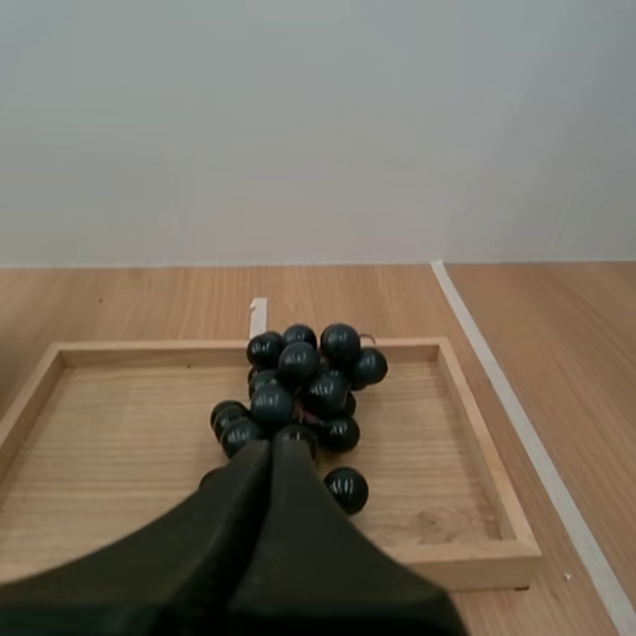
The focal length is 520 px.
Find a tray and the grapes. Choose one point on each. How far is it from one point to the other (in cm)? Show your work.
Tray: at (80, 465), depth ≈ 26.9 cm
Grapes: at (304, 378), depth ≈ 26.3 cm
Difference in the image plane ≈ 12.7 cm
Depth difference = 26.9 - 26.3 = 0.6 cm
Straight-line distance = √(difference in the image plane² + depth difference²) = √(12.7² + 0.6²) = 12.7 cm
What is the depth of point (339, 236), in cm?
47.2
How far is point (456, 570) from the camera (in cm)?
22.0
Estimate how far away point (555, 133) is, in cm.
43.7
